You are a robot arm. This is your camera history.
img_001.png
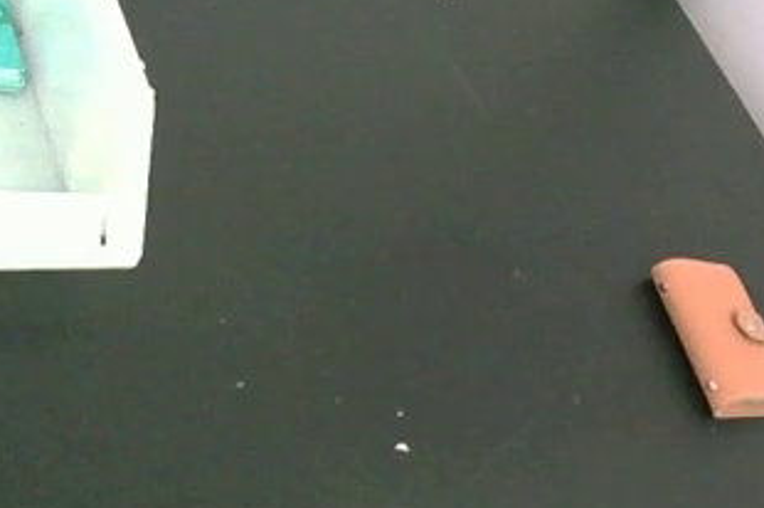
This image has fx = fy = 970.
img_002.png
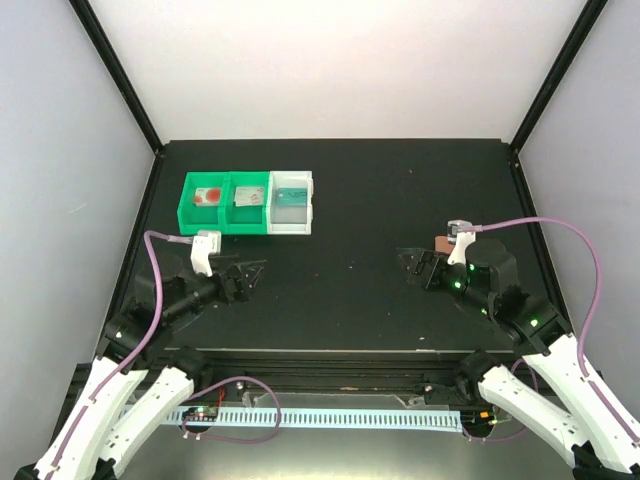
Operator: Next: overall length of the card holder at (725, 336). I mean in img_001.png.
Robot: The true length of the card holder at (725, 336), not its pixel size, is 11.3 centimeters.
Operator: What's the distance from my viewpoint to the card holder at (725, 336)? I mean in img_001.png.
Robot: The card holder at (725, 336) sits 60.4 centimeters from the camera.
